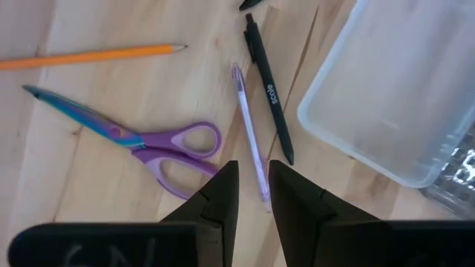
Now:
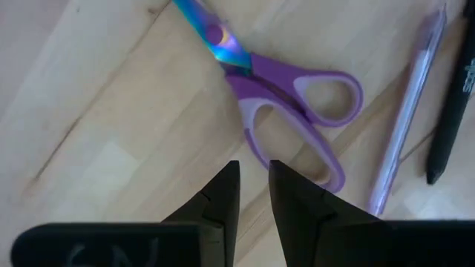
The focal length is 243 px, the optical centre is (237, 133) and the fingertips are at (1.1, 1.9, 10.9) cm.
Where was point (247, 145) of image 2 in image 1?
[163, 188]
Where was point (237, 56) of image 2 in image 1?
[133, 139]
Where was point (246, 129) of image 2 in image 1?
[157, 179]
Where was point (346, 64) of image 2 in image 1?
[202, 115]
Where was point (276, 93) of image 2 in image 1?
[165, 151]
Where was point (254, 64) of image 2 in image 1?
[143, 140]
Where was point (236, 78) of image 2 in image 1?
[138, 152]
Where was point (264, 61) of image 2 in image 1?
[149, 135]
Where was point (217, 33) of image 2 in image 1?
[116, 133]
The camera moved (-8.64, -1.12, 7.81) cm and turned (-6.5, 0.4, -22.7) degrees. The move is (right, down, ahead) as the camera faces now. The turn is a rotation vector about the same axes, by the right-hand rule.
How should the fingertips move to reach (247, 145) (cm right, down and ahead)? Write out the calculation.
Match in image 1: (163, 188)
Lens distortion: small
Corrected for the turn = (163, 188) rotated by (6.5, -0.4, 22.7) degrees = (152, 128)
Parallax in x = 152 - 247 = -95 px
Pixels from centre = 152 - 237 = -85 px
Depth = (focal length · move right - pixels from centre · move ahead) / parallax = (243 · (-8.64) - (-85) · 7.81) / (-95) = (-2099.52 - (-663.85)) / (-95) = -1435.67 / (-95) = 15.1 cm
Right of the camera = (x - centre x) · depth / focal length = (247 - 237) · 15.1 / 243 = 0.6 cm
Down from the camera = (y - centre y) · depth / focal length = (145 - 133) · 15.1 / 243 = 0.7 cm
From the fingertips = (right, down, depth) - fingertips = (0.6, 0.7, 15.1) - (1.1, 1.9, 10.9) = (-0.5, -1.2, 4.2) cm
Would the fingertips close on that exact spot? no
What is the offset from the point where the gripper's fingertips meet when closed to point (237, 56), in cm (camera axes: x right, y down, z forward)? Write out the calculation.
Match in image 1: (133, 139)
Lens distortion: small
Corrected for the turn = (133, 139) rotated by (6.5, -0.4, 22.7) degrees = (141, 70)
Parallax in x = 141 - 237 = -96 px
Pixels from centre = 141 - 237 = -96 px
Depth = (focal length · move right - pixels from centre · move ahead) / parallax = (243 · (-8.64) - (-96) · 7.81) / (-96) = (-2099.52 - (-749.76)) / (-96) = -1349.76 / (-96) = 14.1 cm
Right of the camera = (x - centre x) · depth / focal length = (237 - 237) · 14.1 / 243 = 0.0 cm
Down from the camera = (y - centre y) · depth / focal length = (56 - 133) · 14.1 / 243 = -4.5 cm
From the fingertips = (right, down, depth) - fingertips = (0.0, -4.5, 14.1) - (1.1, 1.9, 10.9) = (-1.1, -6.4, 3.2) cm
Would the fingertips close on that exact spot? no
